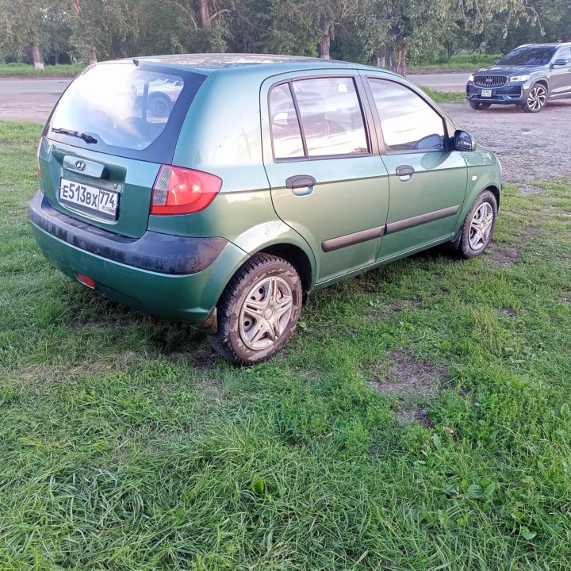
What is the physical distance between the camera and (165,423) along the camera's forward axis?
8.73 ft

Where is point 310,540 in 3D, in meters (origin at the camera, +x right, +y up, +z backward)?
(0.09, -0.96, -2.05)

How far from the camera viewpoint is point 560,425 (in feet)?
8.60

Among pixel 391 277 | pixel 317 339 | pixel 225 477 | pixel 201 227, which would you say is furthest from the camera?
pixel 391 277

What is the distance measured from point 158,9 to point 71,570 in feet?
98.7

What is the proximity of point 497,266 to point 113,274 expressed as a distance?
331cm

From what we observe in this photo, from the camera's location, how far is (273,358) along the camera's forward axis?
3.30m

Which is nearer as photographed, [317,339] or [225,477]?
[225,477]

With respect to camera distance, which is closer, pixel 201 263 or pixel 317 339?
pixel 201 263

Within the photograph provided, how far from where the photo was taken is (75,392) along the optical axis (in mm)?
2814

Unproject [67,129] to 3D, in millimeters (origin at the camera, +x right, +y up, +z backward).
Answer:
(-1306, 932, -3262)

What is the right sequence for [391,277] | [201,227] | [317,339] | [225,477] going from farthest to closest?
[391,277] > [317,339] > [201,227] > [225,477]

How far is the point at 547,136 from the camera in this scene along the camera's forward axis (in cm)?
1094

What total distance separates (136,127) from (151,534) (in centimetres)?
200

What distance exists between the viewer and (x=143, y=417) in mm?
2688

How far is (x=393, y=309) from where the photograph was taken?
3967mm

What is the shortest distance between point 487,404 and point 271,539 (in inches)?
52.7

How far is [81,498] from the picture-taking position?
2186mm

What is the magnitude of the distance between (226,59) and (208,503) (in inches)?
97.9

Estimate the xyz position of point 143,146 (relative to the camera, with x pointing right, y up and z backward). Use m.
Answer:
(-0.73, 0.72, -2.81)

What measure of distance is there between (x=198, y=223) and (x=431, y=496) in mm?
1636

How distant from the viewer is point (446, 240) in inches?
180

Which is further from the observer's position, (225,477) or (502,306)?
(502,306)
